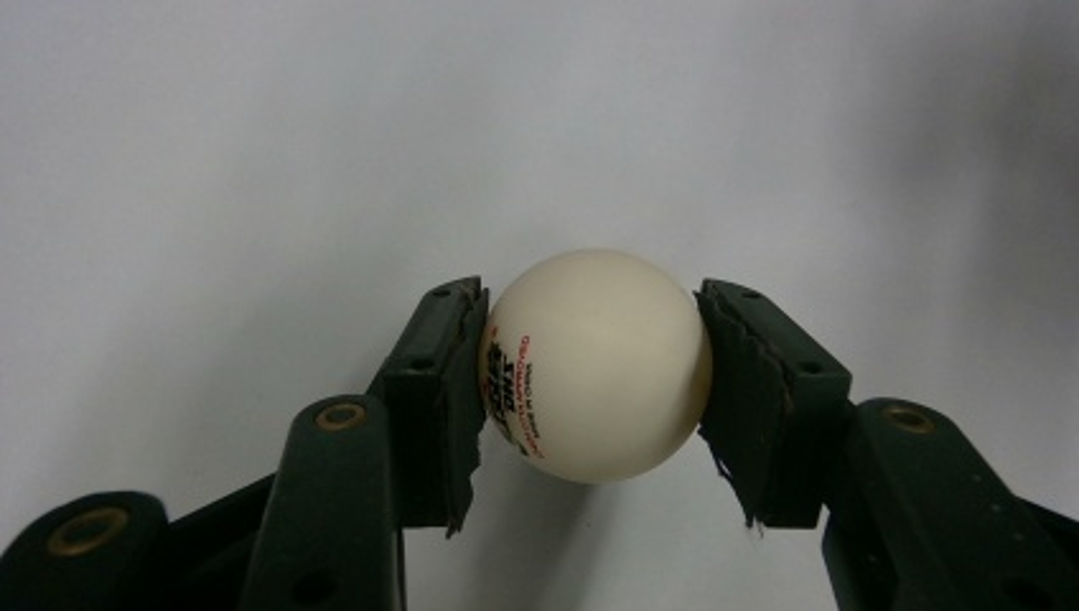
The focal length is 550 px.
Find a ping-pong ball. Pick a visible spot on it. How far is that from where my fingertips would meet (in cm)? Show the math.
Where the fingertips would meet: pixel (586, 342), depth ≈ 11.4 cm
Ping-pong ball: pixel (594, 350), depth ≈ 6.9 cm
Forward = object depth - fingertip depth = 6.9 - 11.4 = -4.5 cm
Right of the fingertips ≈ -0.3 cm
Down from the fingertips ≈ -0.2 cm
Straight-line distance = √(forward² + right² + down²) = √((-4.5)² + (-0.3)² + (-0.2)²) = 4.5 cm
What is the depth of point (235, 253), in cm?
13.5
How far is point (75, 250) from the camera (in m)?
0.131
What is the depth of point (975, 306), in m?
0.151
